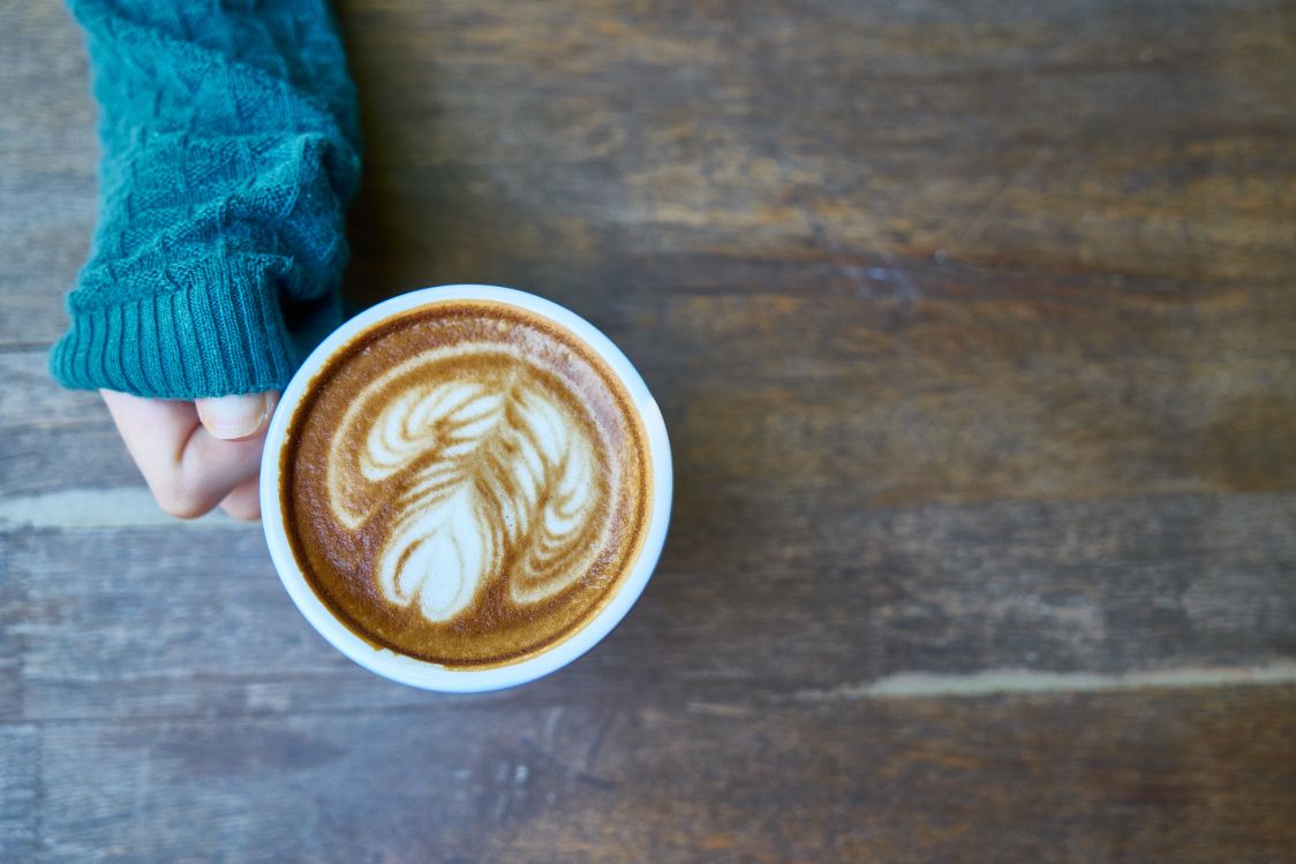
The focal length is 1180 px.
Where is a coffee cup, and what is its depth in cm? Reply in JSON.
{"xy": [467, 487], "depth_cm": 29.8}
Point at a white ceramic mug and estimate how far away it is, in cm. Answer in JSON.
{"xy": [431, 669], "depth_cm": 28.9}
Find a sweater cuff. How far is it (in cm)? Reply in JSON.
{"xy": [195, 335], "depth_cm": 29.0}
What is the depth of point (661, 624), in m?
0.36
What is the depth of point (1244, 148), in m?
0.38
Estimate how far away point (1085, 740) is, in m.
0.37
